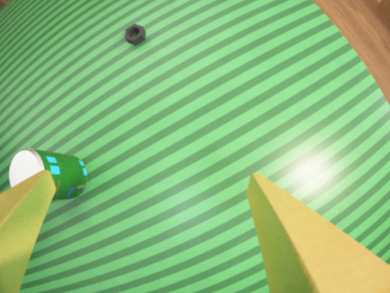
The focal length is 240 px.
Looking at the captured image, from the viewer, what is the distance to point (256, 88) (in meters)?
0.336

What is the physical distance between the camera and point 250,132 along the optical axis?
1.082ft

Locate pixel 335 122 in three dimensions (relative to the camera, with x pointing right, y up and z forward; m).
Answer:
(0.216, 0.033, 0.314)

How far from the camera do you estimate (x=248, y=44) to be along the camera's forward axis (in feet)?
1.133

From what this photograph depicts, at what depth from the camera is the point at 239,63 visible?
1.127ft

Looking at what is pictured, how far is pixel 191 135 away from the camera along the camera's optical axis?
1.115ft

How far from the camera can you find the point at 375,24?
3.855 ft

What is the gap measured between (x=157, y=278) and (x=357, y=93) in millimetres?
428

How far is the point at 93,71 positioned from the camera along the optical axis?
14.80 inches

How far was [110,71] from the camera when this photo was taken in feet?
1.216

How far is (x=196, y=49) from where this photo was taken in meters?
0.355

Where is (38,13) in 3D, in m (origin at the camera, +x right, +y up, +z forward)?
(-0.383, 0.330, 0.425)

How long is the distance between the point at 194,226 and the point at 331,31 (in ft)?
1.286

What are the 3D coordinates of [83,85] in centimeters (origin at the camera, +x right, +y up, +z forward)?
(-19.7, 10.8, 37.5)
